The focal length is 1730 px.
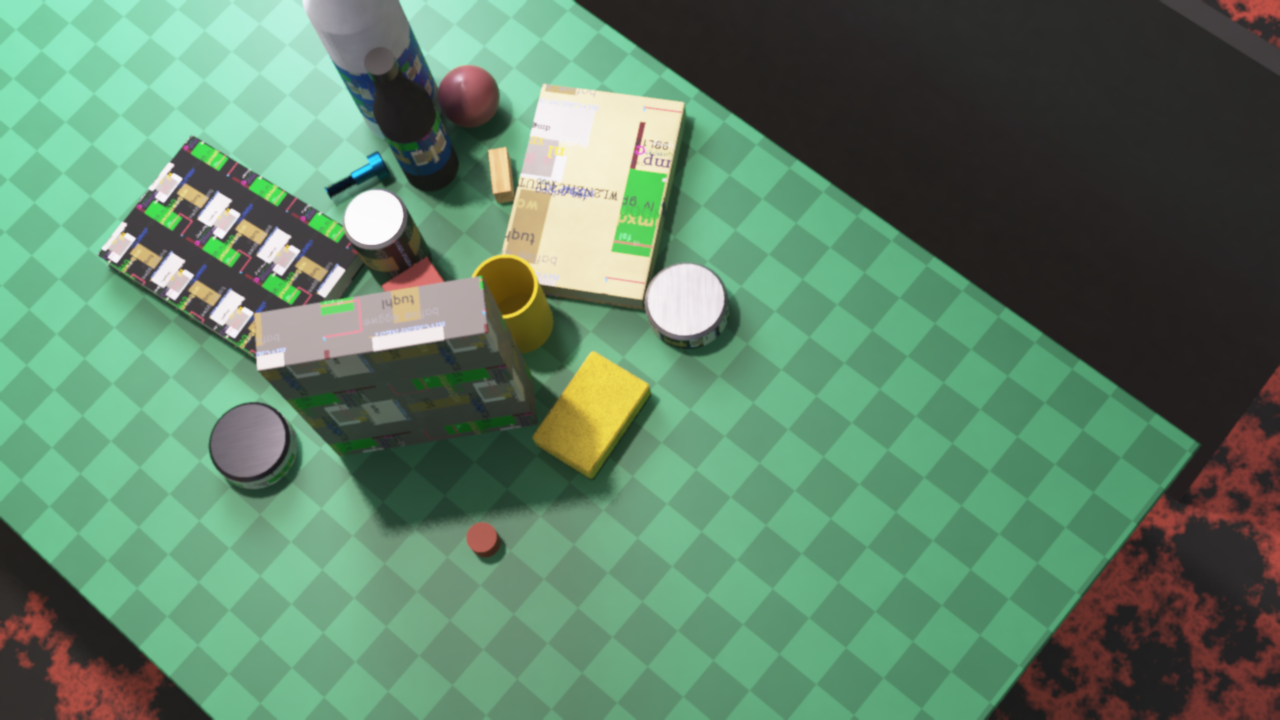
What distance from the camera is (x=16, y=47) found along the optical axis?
6.491 feet

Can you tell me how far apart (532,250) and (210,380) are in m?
0.366

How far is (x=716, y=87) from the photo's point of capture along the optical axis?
2.296 metres

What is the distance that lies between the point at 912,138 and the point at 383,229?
643 mm

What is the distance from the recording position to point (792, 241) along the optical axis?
1.798m

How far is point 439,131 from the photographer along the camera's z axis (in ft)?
5.835

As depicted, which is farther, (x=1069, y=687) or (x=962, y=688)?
(x=1069, y=687)

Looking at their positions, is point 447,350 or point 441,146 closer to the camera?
point 447,350

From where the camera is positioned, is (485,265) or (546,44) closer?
(485,265)

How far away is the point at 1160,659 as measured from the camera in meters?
2.258

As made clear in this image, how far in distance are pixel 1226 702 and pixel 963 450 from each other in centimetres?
77.0

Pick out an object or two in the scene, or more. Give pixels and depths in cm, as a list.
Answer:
- bottle (410, 124): 172.6 cm
- box (398, 366): 155.5 cm

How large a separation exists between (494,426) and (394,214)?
235 millimetres

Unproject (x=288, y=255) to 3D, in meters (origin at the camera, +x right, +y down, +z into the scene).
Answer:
(-0.370, -0.110, 1.821)

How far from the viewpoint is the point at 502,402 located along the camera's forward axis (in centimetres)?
168.3

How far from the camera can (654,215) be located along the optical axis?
5.880ft

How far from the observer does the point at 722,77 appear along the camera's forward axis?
2252mm

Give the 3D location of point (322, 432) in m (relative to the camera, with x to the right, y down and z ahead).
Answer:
(-0.311, 0.071, 1.695)
